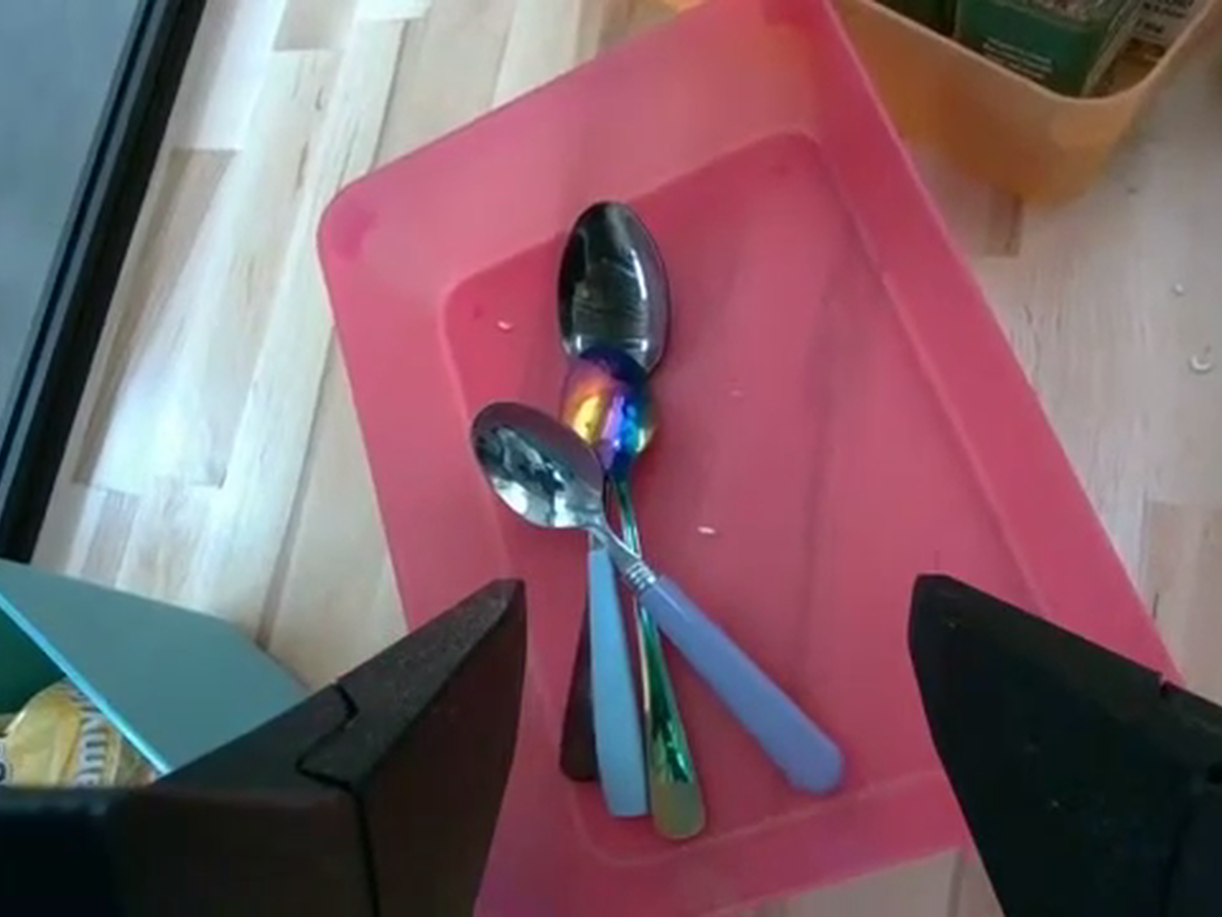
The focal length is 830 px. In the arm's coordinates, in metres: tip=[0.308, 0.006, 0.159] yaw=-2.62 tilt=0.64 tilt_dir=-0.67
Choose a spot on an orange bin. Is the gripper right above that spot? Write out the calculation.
Orange bin: pixel (1024, 136)
Where the gripper would land: (820, 644)
Gap right in the image ≈ 0.074 m
Gap up in the image ≈ 0.148 m
Image right, in the arm's axes = (cos(yaw), sin(yaw)) = (cos(-2.62), sin(-2.62)) = (-0.867, -0.498)
Image up, in the arm's axes = (-sin(yaw), cos(yaw)) = (0.498, -0.867)
Move = gap right * image right + gap up * image up = 0.074 * (-0.867, -0.498) + 0.148 * (0.498, -0.867) = (0.010, -0.165) m
Target = tip + move = (0.308, 0.006) + (0.010, -0.165) = (0.318, -0.159) m
Distance to move = sqrt(0.010^2 + (-0.165)^2) = 0.165 m
Lined up (within 0.02 m)? 0.165 >= 0.02, so no
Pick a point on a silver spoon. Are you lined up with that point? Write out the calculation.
Silver spoon: pixel (543, 469)
Where the gripper would land: (820, 644)
Gap right in the image ≈ -0.085 m
Gap up in the image ≈ 0.057 m
Image right, in the arm's axes = (cos(yaw), sin(yaw)) = (cos(-2.62), sin(-2.62)) = (-0.867, -0.498)
Image up, in the arm's axes = (-sin(yaw), cos(yaw)) = (0.498, -0.867)
Move = gap right * image right + gap up * image up = -0.085 * (-0.867, -0.498) + 0.057 * (0.498, -0.867) = (0.102, -0.007) m
Target = tip + move = (0.308, 0.006) + (0.102, -0.007) = (0.410, -0.001) m
Distance to move = sqrt(0.102^2 + (-0.007)^2) = 0.102 m
Lined up (within 0.02 m)? 0.102 >= 0.02, so no
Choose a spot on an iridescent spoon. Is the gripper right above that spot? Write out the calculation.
Iridescent spoon: pixel (612, 416)
Where the gripper would land: (820, 644)
Gap right in the image ≈ -0.067 m
Gap up in the image ≈ 0.079 m
Image right, in the arm's axes = (cos(yaw), sin(yaw)) = (cos(-2.62), sin(-2.62)) = (-0.867, -0.498)
Image up, in the arm's axes = (-sin(yaw), cos(yaw)) = (0.498, -0.867)
Move = gap right * image right + gap up * image up = -0.067 * (-0.867, -0.498) + 0.079 * (0.498, -0.867) = (0.097, -0.035) m
Target = tip + move = (0.308, 0.006) + (0.097, -0.035) = (0.405, -0.029) m
Distance to move = sqrt(0.097^2 + (-0.035)^2) = 0.103 m
Lined up (within 0.02 m)? 0.103 >= 0.02, so no
